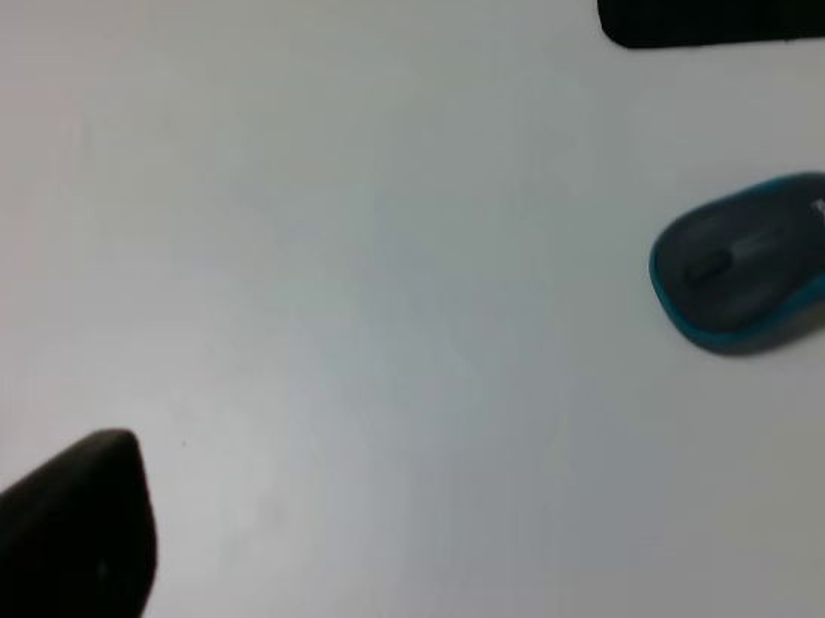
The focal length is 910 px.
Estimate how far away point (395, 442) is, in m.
0.361
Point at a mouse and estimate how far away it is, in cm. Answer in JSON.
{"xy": [792, 241], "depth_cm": 35.2}
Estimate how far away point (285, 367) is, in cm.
37.6
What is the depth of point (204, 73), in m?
0.443
